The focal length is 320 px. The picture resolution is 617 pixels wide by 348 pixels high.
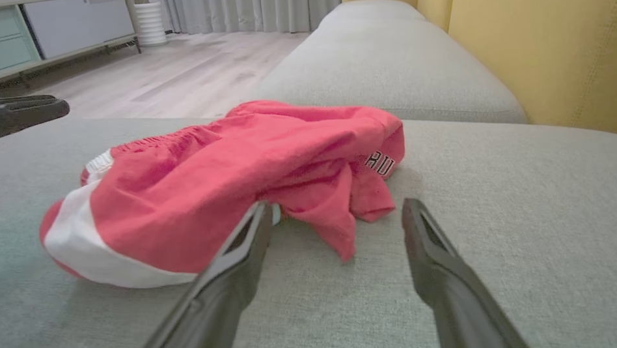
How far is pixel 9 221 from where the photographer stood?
0.267 metres

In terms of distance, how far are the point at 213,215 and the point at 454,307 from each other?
0.138m

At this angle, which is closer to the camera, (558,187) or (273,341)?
(273,341)

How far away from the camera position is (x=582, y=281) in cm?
18.1

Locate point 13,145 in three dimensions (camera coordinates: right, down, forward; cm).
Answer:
(-36.2, -3.5, 40.9)

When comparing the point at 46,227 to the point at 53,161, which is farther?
the point at 53,161

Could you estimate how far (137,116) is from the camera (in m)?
1.583

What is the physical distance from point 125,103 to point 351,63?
149.8 centimetres

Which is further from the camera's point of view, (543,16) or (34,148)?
(543,16)

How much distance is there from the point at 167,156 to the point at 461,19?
1.288 meters

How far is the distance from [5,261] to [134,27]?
313.8cm

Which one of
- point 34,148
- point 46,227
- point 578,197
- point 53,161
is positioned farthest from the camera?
point 34,148

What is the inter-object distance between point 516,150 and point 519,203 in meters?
0.111

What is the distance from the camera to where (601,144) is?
1.131ft

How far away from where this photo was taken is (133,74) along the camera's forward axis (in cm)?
226.4

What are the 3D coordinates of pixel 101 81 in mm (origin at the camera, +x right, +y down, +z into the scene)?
(-1341, -603, 2177)

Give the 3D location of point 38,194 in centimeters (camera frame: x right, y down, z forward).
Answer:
(-24.2, 1.9, 29.8)

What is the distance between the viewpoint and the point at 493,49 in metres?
0.803

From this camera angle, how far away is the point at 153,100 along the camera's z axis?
1775mm

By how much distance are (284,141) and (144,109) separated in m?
1.692

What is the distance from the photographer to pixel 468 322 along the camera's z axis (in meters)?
0.062

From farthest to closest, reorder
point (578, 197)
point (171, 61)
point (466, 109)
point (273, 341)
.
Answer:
point (171, 61) > point (466, 109) > point (578, 197) > point (273, 341)

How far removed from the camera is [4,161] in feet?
1.205
